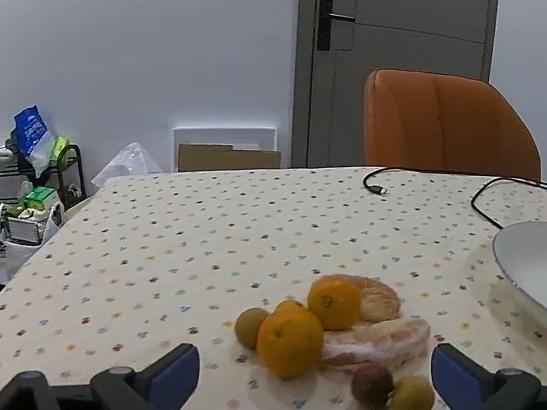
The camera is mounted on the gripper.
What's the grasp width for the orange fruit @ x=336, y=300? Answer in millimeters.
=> Maybe 37 mm.
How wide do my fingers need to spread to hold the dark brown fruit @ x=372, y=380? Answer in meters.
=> Approximately 0.024 m.
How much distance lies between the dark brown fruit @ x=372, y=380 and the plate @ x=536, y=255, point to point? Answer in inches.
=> Looks like 10.0 in.
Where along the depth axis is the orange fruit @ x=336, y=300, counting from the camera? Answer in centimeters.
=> Looks like 27.9 cm.
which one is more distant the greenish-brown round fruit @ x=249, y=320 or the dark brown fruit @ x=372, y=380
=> It's the greenish-brown round fruit.
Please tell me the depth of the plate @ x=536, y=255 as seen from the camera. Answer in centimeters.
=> That's 38.1 cm.
